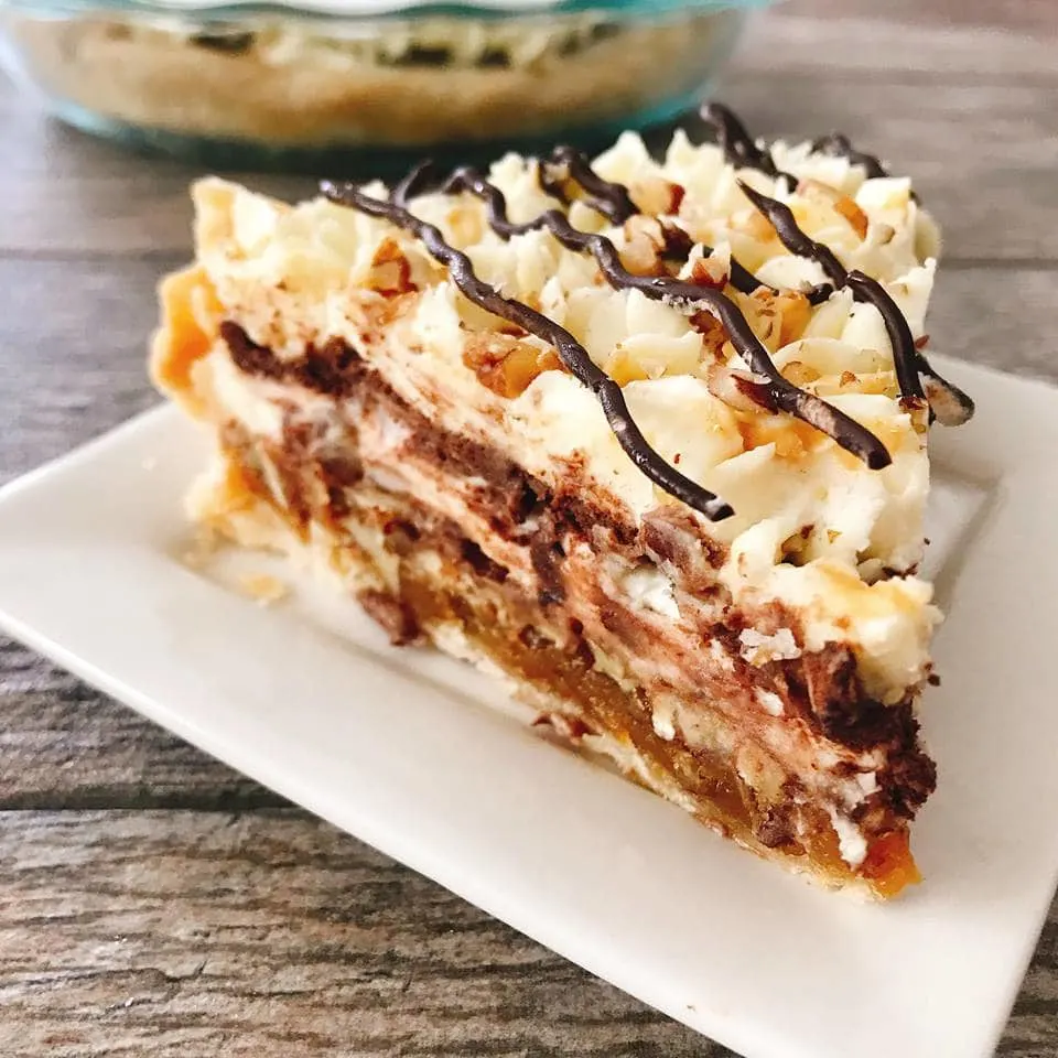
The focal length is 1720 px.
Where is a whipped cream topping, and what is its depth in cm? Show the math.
Pixel: (654, 359)
Endpoints: (202, 183), (924, 470)
Apparent size = sqrt((924 - 202)**2 + (470 - 183)**2) = 777 px
Real size ~ 9.5 cm
Depth = focal length * real size / apparent size = 1720 * 9.5 / 777 = 21.0 cm
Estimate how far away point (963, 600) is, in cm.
22.4
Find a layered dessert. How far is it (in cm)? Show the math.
Pixel: (610, 454)
Endpoints: (196, 190), (929, 664)
Apparent size = sqrt((929 - 196)**2 + (664 - 190)**2) = 873 px
Real size ~ 10.8 cm
Depth = focal length * real size / apparent size = 1720 * 10.8 / 873 = 21.3 cm
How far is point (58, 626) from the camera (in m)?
0.22
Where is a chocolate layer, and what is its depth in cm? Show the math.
Pixel: (547, 542)
Endpoints: (222, 333), (932, 768)
Apparent size = sqrt((932 - 222)**2 + (768 - 333)**2) = 833 px
Real size ~ 10.3 cm
Depth = focal length * real size / apparent size = 1720 * 10.3 / 833 = 21.3 cm
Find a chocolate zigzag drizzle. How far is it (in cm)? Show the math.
Pixel: (682, 301)
Endpoints: (457, 169), (891, 460)
Apparent size = sqrt((891 - 457)**2 + (460 - 169)**2) = 523 px
Real size ~ 6.2 cm
Depth = focal length * real size / apparent size = 1720 * 6.2 / 523 = 20.4 cm
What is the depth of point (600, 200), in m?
0.24
